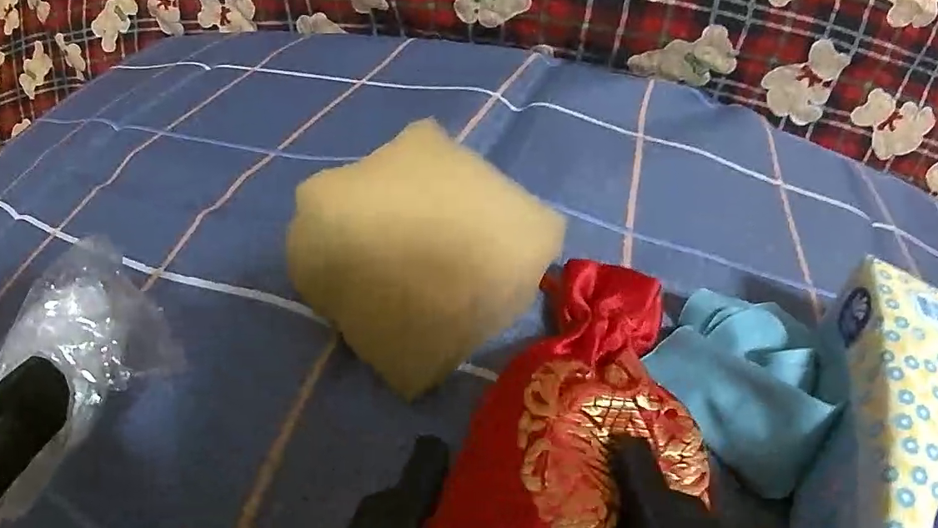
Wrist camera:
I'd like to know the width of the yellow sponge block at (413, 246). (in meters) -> 0.066 m
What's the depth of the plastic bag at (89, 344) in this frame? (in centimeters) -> 9.1 cm
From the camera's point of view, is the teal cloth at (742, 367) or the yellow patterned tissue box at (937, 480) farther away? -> The teal cloth
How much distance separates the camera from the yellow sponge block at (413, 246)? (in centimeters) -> 12.8 cm
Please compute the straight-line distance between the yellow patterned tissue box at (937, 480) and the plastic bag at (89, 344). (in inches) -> 8.0 in
